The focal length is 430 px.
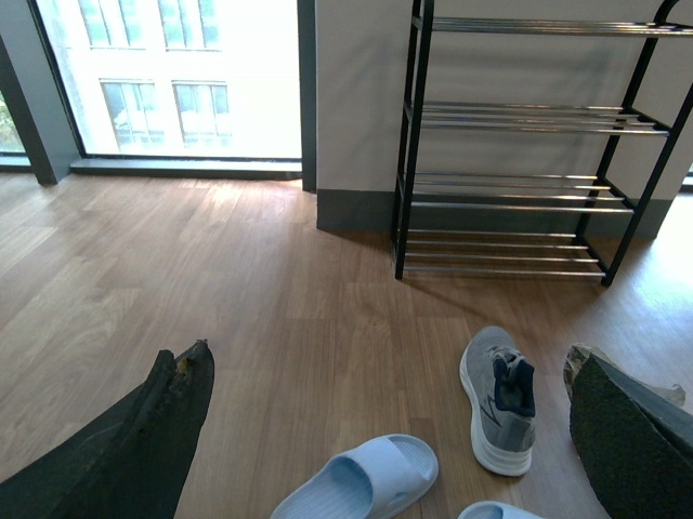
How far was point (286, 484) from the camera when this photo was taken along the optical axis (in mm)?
585

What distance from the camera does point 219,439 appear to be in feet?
2.08

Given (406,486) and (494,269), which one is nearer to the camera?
(406,486)

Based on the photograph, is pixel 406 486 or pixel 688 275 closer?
pixel 406 486

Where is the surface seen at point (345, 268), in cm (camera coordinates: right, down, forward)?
(0.0, 0.7, 98.9)

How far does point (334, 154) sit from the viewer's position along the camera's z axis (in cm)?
105.1

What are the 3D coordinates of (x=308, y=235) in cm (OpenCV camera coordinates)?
(-9.8, -7.9, 111.8)

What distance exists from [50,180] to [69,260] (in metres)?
0.54

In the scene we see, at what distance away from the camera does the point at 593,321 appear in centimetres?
84.5

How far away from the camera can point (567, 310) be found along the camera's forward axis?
2.852 ft

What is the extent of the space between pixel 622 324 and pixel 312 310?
61.0 cm

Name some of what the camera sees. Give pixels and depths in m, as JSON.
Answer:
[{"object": "sneaker", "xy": [498, 401], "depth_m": 0.566}, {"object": "rack", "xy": [520, 120], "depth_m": 0.934}, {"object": "slide", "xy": [363, 480], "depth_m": 0.524}]

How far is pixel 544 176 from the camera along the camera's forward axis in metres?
1.05

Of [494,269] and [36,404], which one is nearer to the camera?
[36,404]

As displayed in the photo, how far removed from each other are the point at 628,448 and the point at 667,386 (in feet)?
2.70

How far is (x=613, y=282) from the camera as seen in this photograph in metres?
0.94

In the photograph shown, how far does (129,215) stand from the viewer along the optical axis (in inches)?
49.49

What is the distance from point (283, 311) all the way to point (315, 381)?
7.48 inches
